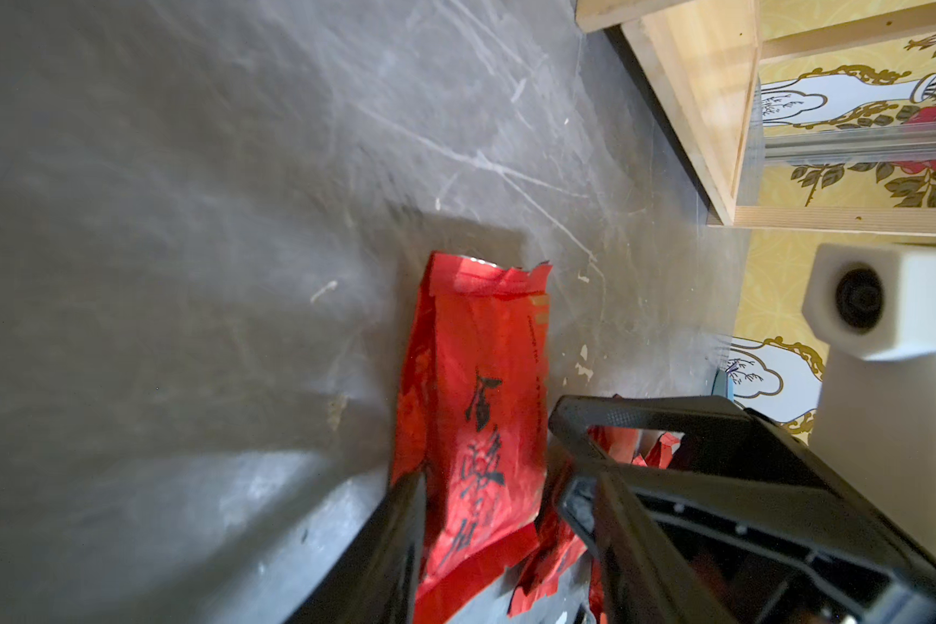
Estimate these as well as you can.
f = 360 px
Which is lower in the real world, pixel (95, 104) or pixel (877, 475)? pixel (95, 104)
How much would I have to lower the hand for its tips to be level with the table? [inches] 1.3
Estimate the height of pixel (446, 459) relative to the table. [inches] 0.7
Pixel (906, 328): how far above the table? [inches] 4.3
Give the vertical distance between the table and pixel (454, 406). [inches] 0.7
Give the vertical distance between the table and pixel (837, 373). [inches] 3.9
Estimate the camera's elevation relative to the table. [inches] 3.4
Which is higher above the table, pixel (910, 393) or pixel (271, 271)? pixel (910, 393)
